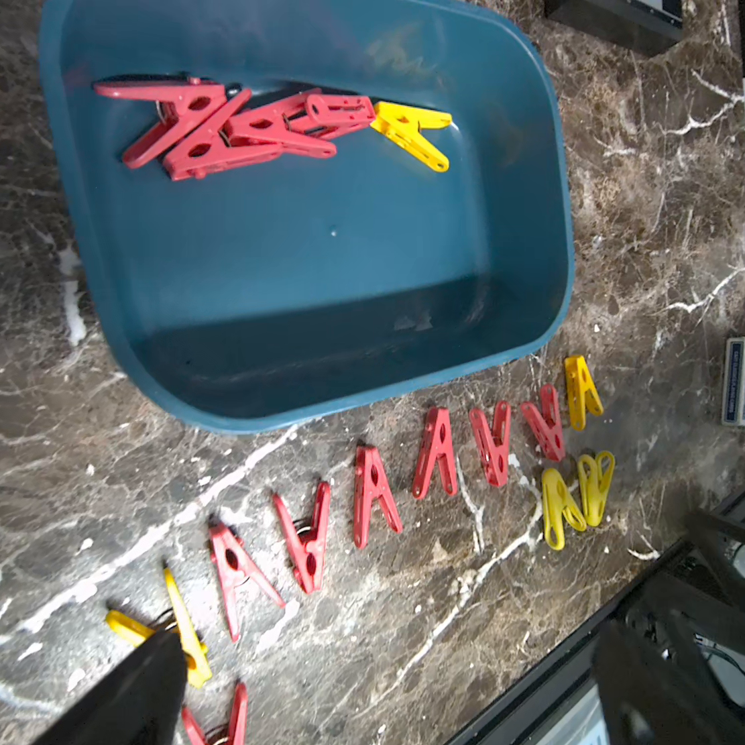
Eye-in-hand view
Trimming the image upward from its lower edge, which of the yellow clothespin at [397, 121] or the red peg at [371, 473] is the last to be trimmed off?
the yellow clothespin

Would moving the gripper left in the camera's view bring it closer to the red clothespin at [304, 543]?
yes

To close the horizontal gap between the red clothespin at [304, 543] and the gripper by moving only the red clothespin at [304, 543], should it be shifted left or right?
right

